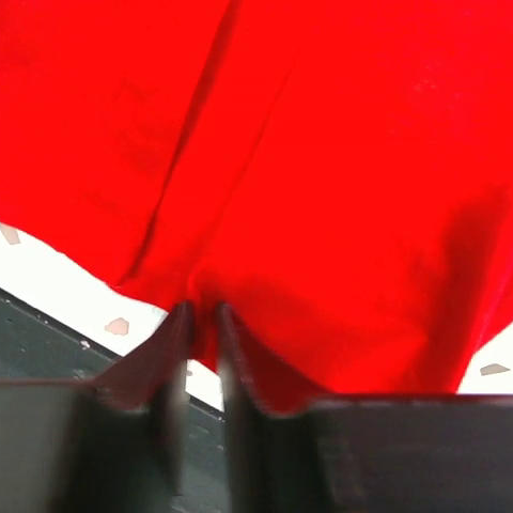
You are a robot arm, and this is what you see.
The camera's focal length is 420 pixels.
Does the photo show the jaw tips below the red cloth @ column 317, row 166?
Yes.

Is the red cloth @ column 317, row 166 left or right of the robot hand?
The answer is right.

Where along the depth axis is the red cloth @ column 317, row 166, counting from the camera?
Depth: 4.9 inches.

